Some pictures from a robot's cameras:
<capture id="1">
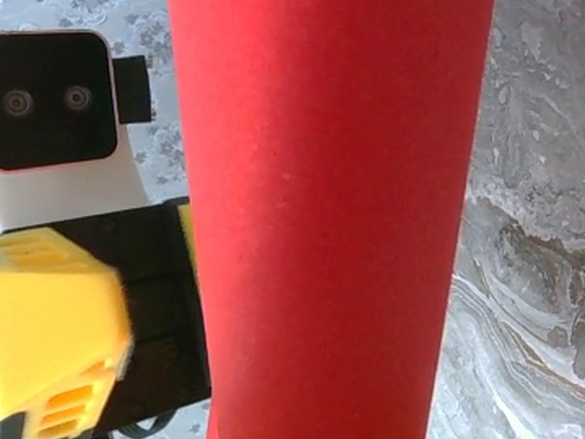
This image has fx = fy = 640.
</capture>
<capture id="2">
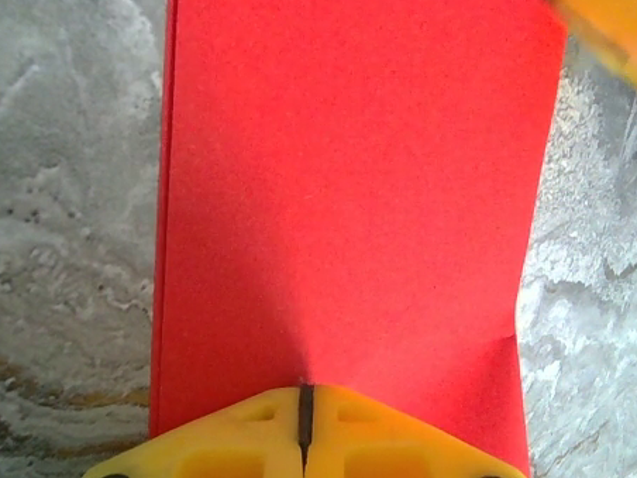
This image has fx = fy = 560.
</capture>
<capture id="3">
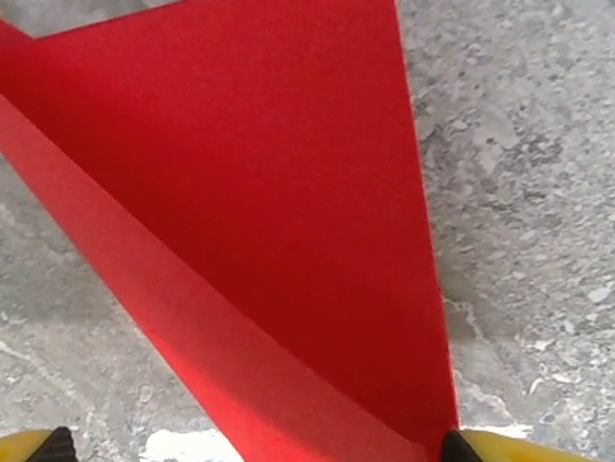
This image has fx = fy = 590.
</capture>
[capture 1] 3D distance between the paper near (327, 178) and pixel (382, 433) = 3.1 cm.
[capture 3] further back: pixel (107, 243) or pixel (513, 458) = Pixel (107, 243).
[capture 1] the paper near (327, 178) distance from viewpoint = 5.5 cm.
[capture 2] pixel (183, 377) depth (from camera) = 7.6 cm.
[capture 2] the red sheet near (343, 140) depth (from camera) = 8.3 cm.
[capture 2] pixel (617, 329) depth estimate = 21.6 cm.
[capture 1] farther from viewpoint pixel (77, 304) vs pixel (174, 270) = Pixel (174, 270).
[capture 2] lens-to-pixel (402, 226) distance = 9.9 cm.
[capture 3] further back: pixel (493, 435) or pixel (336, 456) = Pixel (336, 456).
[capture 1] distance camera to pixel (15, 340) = 13.4 cm.
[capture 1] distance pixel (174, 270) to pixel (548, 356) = 12.2 cm.
